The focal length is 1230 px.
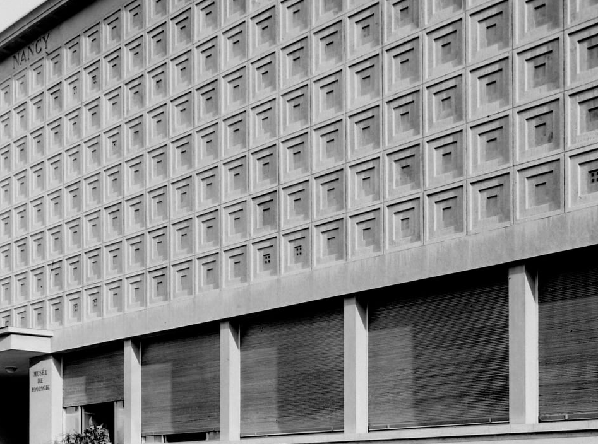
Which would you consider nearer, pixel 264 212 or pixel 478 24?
pixel 478 24

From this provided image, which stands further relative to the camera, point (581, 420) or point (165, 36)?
point (165, 36)

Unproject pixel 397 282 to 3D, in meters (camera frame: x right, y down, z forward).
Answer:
(1.84, 1.13, 23.16)

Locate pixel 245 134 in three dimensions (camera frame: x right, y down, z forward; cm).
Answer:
(-119, -197, 2742)

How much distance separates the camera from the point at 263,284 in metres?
26.3

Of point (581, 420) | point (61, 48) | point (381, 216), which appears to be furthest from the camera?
point (61, 48)

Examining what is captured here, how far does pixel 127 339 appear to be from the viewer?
30590 millimetres

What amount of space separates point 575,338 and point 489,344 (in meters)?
1.72

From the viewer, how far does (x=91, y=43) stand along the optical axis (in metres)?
33.3

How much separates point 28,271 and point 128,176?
5872 mm

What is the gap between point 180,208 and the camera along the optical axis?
29.3 meters

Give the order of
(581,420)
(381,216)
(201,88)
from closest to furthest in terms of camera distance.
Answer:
1. (581,420)
2. (381,216)
3. (201,88)

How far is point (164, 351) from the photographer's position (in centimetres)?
2973

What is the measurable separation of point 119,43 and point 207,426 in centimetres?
1056

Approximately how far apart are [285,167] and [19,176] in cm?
1261

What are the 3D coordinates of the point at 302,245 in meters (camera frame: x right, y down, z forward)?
(0.06, 0.48, 25.63)

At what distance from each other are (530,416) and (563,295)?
82.2 inches

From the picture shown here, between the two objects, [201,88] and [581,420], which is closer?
[581,420]

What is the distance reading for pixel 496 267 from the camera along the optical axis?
21.6 metres

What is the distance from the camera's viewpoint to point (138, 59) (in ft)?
103

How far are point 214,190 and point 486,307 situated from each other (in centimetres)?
861

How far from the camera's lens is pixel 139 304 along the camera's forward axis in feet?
99.7

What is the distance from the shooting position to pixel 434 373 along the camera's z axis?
2265 cm
